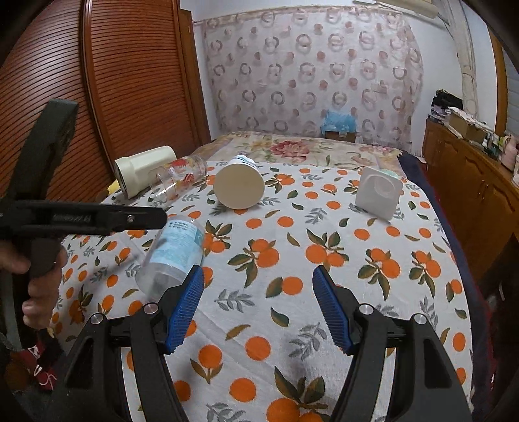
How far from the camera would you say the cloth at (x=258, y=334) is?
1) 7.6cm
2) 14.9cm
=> 2
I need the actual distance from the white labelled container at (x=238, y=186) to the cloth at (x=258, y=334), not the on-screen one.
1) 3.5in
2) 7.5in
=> 2
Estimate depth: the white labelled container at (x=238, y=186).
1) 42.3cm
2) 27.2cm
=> 2
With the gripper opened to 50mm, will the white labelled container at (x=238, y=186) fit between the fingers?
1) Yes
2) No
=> 2
